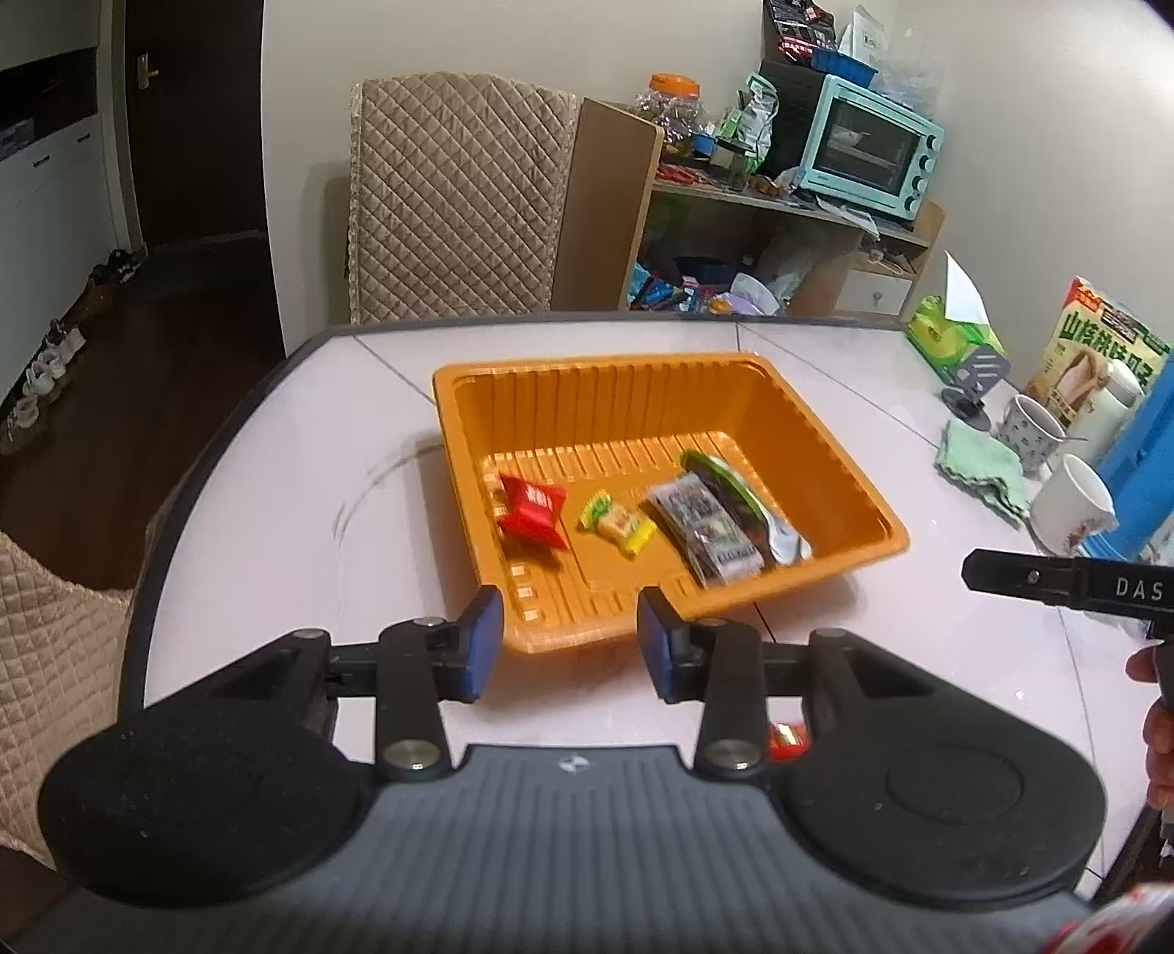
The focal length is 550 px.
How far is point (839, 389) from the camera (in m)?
0.570
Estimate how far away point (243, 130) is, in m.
1.880
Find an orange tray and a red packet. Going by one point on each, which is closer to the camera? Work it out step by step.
Orange tray: pixel (734, 374), depth ≈ 43.9 cm
Red packet: pixel (531, 509), depth ≈ 32.8 cm
Compare the depths: 32.8 < 43.9
Closer: red packet
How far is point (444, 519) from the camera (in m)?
0.358
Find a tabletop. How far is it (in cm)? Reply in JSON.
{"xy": [293, 456], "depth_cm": 37.4}
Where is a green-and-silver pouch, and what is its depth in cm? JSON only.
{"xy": [742, 500], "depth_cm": 37.1}
